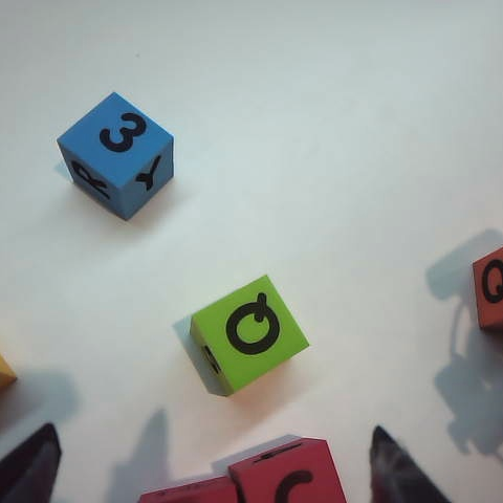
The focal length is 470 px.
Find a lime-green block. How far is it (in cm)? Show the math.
Position in the image: (246, 332)
Opposite edges: (224, 297), (269, 370)
Apparent span = √((269 - 224)² + (370 - 297)²) = 86 px
True span ≈ 4.9 cm
Distance = focal length × true span / apparent span = 470 × 4.9 / 86 = 26.8 cm
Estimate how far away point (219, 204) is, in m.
0.351
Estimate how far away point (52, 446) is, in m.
0.093
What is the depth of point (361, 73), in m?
0.414
